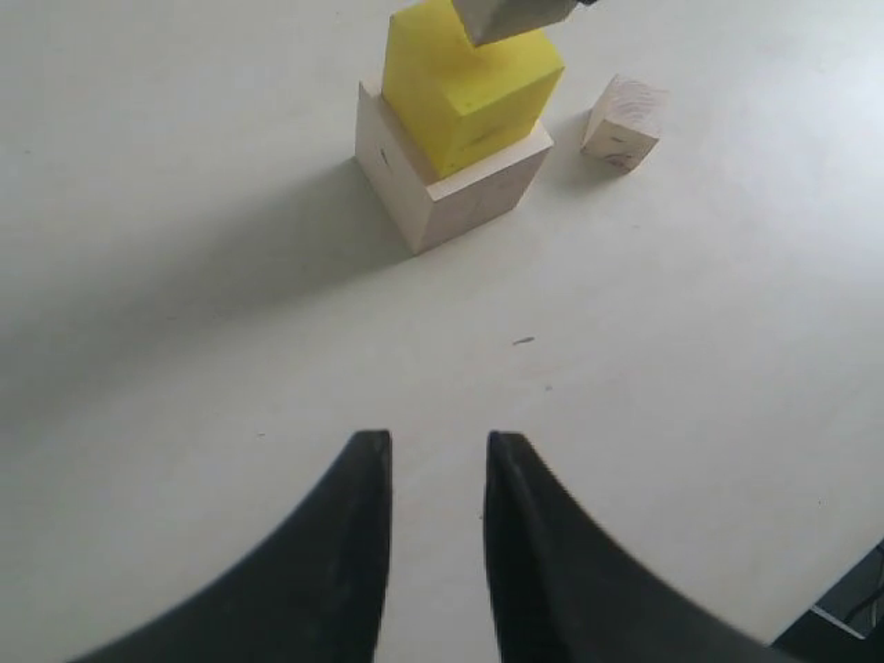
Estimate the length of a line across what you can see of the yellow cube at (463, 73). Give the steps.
Actual size ≈ 8.3 cm
Opposite edges: (394, 109), (542, 32)
Size in pixels = √((542 − 394)² + (109 − 32)²) = 167 px
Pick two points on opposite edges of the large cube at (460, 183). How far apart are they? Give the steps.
Actual size ≈ 10.4 cm
Opposite edges: (358, 161), (520, 197)
Size in pixels = √((520 − 358)² + (197 − 161)²) = 166 px
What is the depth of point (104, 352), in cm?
38.2
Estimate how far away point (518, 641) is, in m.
0.093
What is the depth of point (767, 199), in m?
0.480
